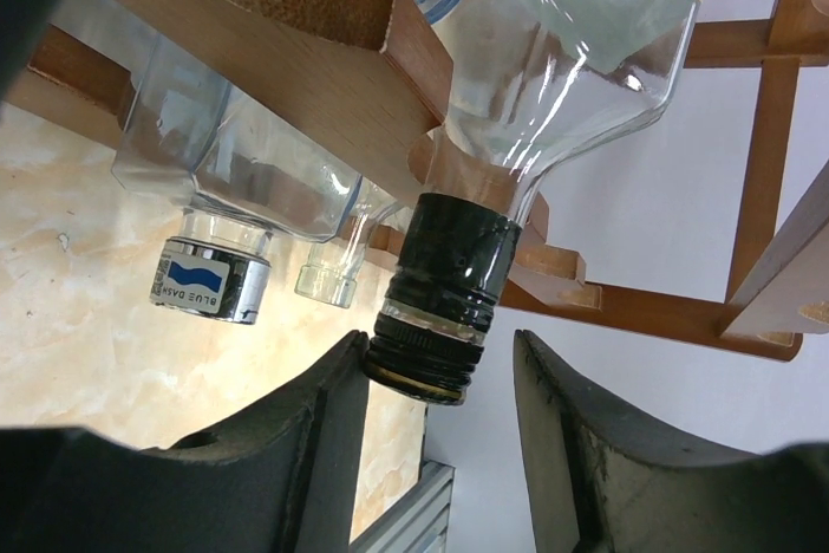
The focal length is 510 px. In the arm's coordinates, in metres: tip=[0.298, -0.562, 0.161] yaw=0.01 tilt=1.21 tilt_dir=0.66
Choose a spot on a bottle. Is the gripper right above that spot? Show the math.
Bottle: pixel (568, 51)
Where the gripper would land: (131, 277)
Error right in the image: about 0.000 m
Error up in the image: about 0.075 m
Image right, in the arm's axes = (cos(yaw), sin(yaw)) = (cos(0.01), sin(0.01)) = (1.000, 0.010)
Image up, in the arm's axes = (-sin(yaw), cos(yaw)) = (-0.010, 1.000)
Move = error right * image right + error up * image up = 0.000 * (1.000, 0.010) + 0.075 * (-0.010, 1.000) = (-0.001, 0.075) m
Goal = tip + move = (0.298, -0.562) + (-0.001, 0.075) = (0.297, -0.487) m
Length of the move = sqrt((-0.001)^2 + 0.075^2) = 0.075 m
Lined up (within 0.02 m)? 0.075 >= 0.02, so no
